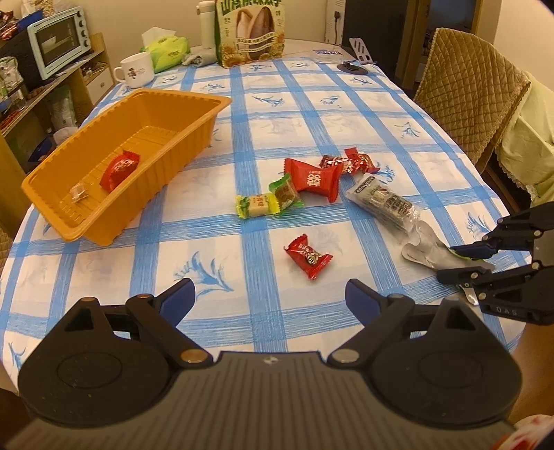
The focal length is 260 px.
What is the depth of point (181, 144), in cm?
28.4
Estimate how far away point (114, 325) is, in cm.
7.9
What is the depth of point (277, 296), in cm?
22.1
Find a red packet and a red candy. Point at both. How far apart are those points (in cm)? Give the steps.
Red packet: at (119, 170), depth ≈ 28.8 cm
Red candy: at (308, 257), depth ≈ 22.6 cm
Difference in the image plane ≈ 24.7 cm
Depth difference = 28.8 - 22.6 = 6.2 cm
Distance = √(difference in the image plane² + depth difference²) = √(24.7² + 6.2²) = 25.5 cm
